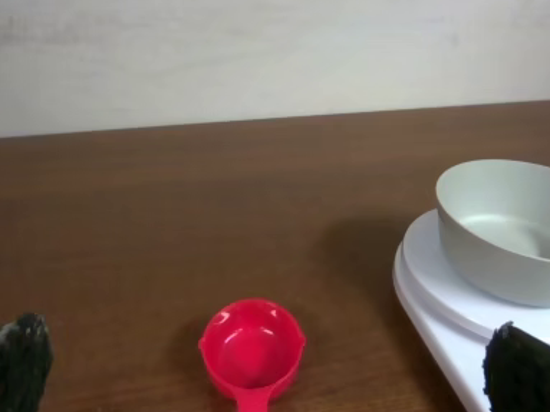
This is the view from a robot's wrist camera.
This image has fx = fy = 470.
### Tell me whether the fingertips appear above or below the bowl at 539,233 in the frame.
Below.

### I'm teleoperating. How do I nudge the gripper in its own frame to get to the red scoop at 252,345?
1.5 centimetres left, then 15.4 centimetres down, then 15.3 centimetres forward.

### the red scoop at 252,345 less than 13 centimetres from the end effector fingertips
No.

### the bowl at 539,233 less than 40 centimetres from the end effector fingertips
Yes.

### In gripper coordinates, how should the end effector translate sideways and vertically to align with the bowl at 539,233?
19.5 centimetres right, then 11.3 centimetres down.

